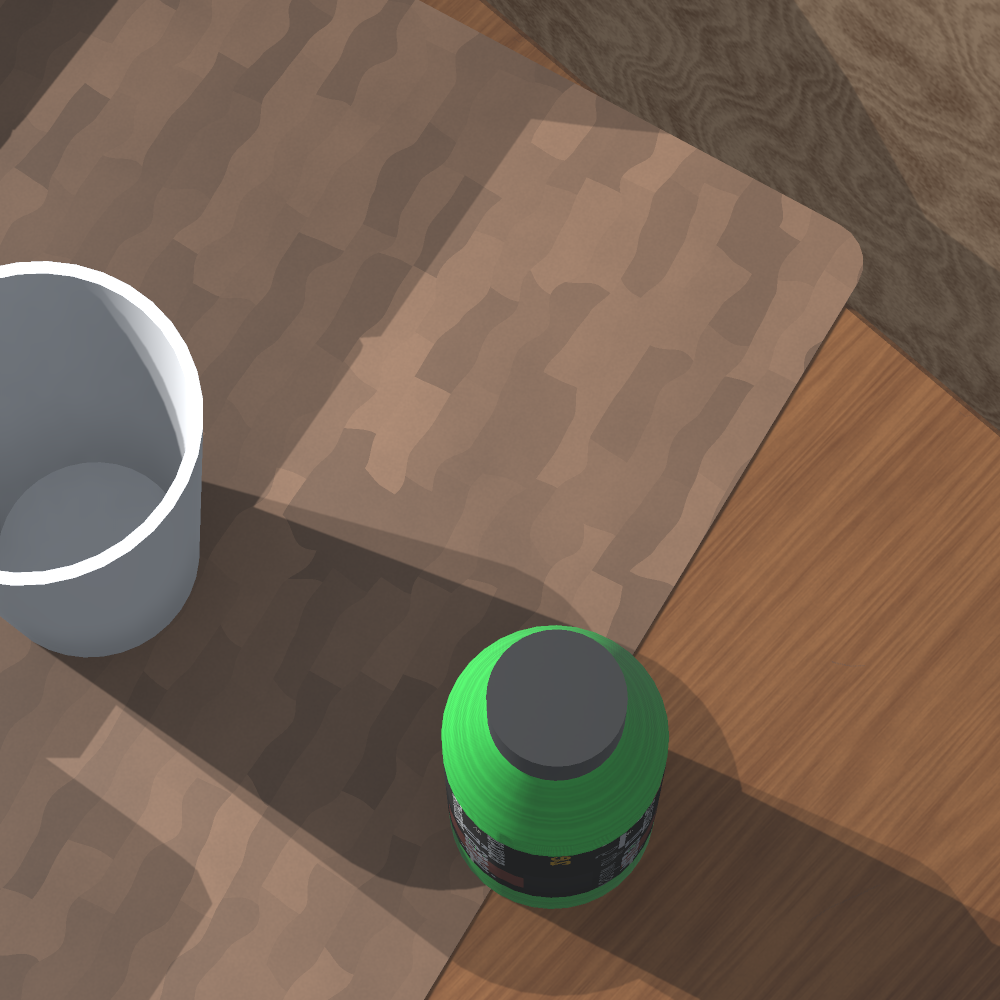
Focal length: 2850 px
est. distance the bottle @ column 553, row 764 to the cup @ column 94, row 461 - 185mm.
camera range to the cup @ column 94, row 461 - 728mm.
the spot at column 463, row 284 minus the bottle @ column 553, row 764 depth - 150mm.
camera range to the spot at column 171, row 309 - 747mm.
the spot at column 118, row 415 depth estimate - 702mm.
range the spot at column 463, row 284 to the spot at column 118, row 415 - 103mm.
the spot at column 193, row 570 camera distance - 709mm.
